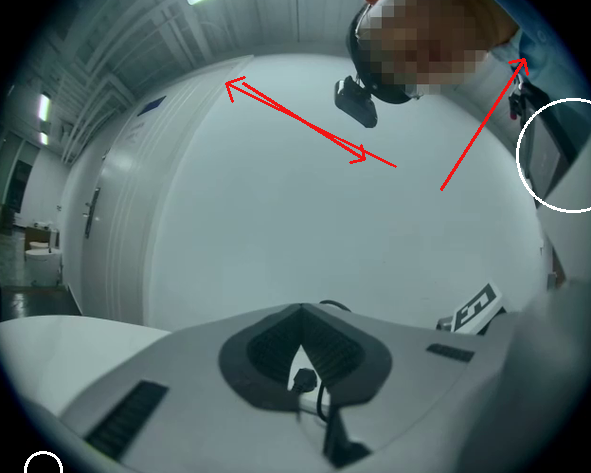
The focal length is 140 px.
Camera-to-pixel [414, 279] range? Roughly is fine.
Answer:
Approximately 29 cm.
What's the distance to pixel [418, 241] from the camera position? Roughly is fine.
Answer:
Approximately 30 cm.
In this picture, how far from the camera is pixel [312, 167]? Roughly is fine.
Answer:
Approximately 34 cm.
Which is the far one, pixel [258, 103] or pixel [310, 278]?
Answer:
Pixel [258, 103].
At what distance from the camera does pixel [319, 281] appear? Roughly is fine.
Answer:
Approximately 30 cm.
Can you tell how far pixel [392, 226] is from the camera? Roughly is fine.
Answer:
Approximately 31 cm.
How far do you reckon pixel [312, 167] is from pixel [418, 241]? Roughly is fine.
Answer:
Approximately 33 cm.
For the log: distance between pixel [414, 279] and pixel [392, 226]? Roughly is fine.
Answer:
Approximately 15 cm.
